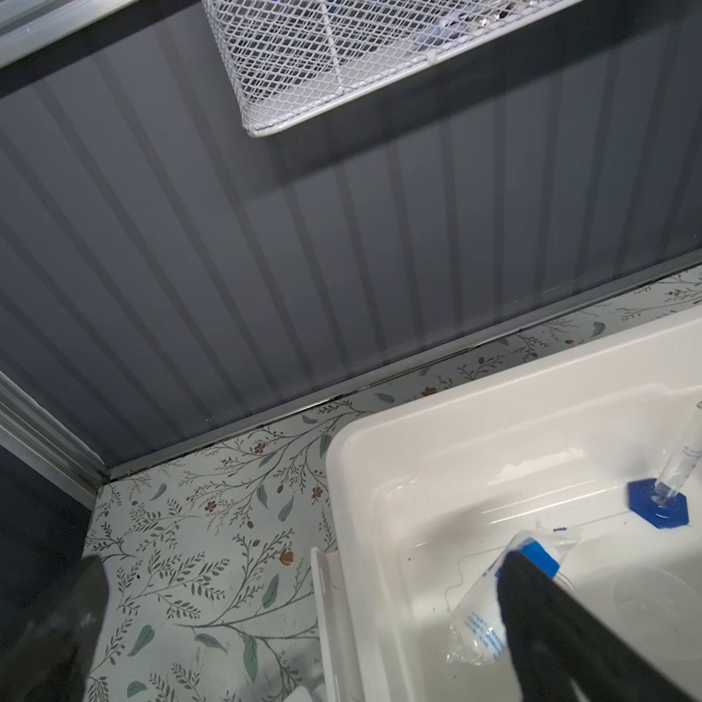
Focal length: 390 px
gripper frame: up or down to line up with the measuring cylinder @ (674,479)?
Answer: Down.
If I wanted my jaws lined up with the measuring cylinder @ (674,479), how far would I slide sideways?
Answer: Right 30.2 cm.
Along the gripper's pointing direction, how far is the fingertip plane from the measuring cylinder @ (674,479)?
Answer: 17.3 cm.
